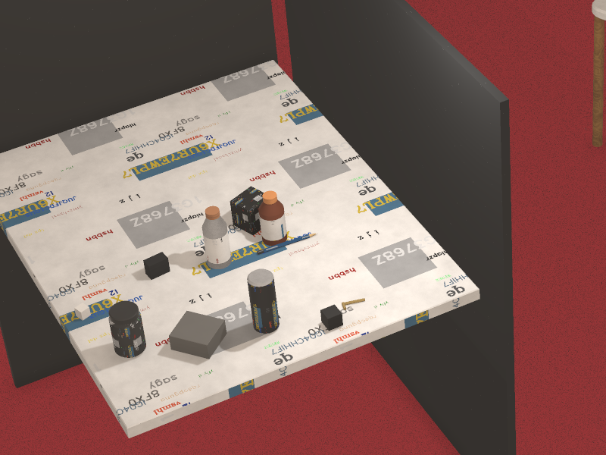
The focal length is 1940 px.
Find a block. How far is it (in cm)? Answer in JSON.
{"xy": [82, 311], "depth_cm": 396.7}
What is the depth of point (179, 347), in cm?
387.1
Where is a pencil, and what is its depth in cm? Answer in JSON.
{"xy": [285, 243], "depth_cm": 410.5}
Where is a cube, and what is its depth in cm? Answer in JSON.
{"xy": [331, 317], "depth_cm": 387.3}
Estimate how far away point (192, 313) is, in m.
3.907
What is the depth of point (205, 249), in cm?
405.7
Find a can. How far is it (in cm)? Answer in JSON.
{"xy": [263, 301], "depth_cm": 383.9}
